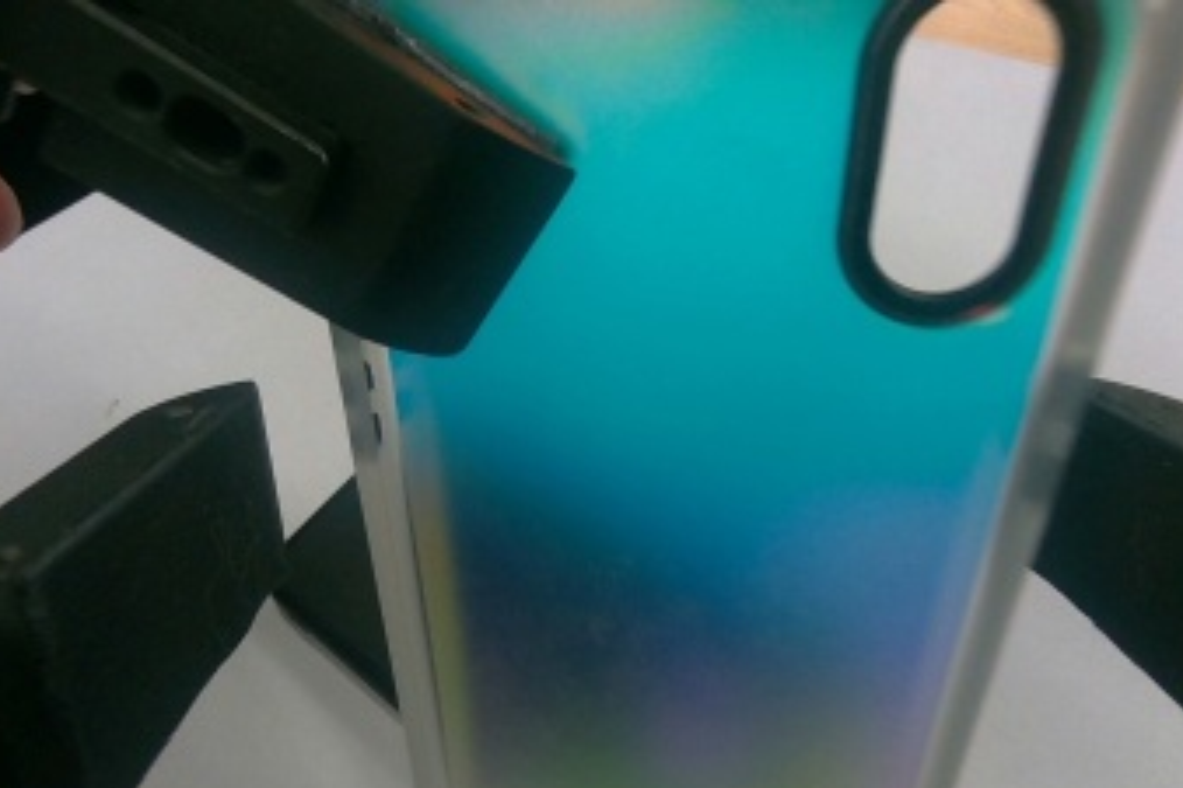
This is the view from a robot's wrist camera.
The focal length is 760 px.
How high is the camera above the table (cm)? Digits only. 19.7
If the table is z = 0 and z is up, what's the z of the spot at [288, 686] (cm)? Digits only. 0.0
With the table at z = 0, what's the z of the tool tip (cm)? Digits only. 10.4
